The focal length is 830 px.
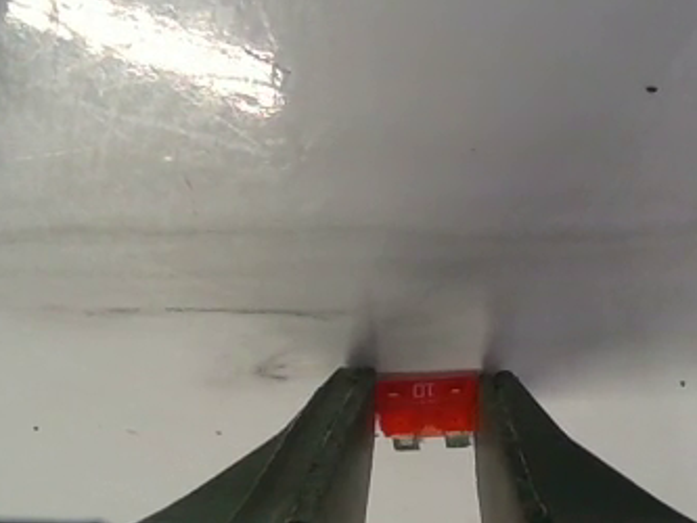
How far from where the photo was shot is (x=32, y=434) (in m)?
0.169

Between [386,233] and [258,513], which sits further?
[386,233]

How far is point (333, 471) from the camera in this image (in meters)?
0.095

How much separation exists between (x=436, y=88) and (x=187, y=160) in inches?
1.50

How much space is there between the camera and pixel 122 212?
0.131 m

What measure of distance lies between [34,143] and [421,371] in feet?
0.242

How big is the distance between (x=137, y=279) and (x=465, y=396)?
0.060m

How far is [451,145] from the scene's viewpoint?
11.9cm

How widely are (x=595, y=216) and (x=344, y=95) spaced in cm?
4.3

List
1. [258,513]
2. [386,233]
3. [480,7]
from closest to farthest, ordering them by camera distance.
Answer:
[258,513] → [480,7] → [386,233]

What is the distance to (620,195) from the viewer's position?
0.400 ft

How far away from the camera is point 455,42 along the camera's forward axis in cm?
10.9

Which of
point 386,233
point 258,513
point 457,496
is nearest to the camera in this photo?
point 258,513

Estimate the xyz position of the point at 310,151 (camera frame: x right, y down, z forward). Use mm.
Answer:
(-5, -16, 121)

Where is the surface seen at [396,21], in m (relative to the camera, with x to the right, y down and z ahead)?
(0.006, -0.031, 0.107)

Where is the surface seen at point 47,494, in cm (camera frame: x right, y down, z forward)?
(-6.5, 5.0, 18.3)

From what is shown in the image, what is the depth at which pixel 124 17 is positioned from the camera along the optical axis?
0.362 feet

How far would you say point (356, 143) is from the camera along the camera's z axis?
12.0 centimetres

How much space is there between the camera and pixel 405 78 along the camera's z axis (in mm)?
113

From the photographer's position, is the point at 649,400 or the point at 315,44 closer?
the point at 315,44

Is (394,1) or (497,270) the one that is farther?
(497,270)

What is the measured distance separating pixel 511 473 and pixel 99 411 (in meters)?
0.097
